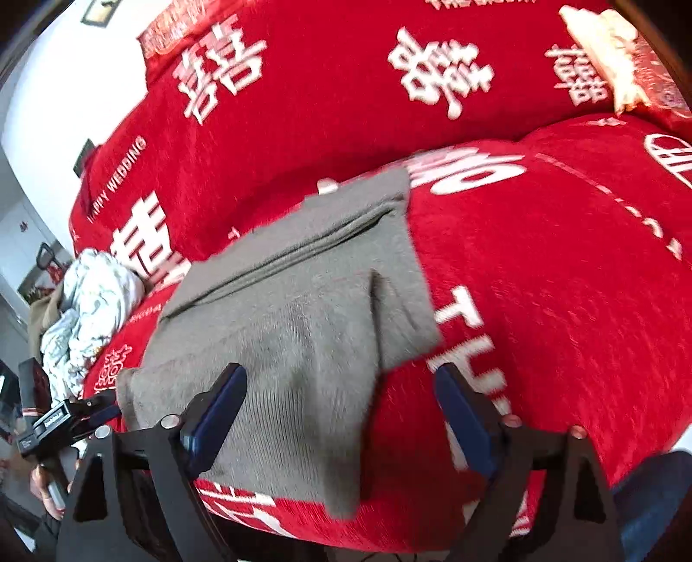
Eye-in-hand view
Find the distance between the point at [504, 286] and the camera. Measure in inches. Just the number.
5.9
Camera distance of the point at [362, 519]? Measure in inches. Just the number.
4.5
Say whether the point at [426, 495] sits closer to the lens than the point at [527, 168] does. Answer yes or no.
Yes.
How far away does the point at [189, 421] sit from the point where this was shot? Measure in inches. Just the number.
2.8
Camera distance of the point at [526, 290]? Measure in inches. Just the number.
5.5
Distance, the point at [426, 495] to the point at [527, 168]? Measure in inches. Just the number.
13.5
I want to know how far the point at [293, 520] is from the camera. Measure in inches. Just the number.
5.4
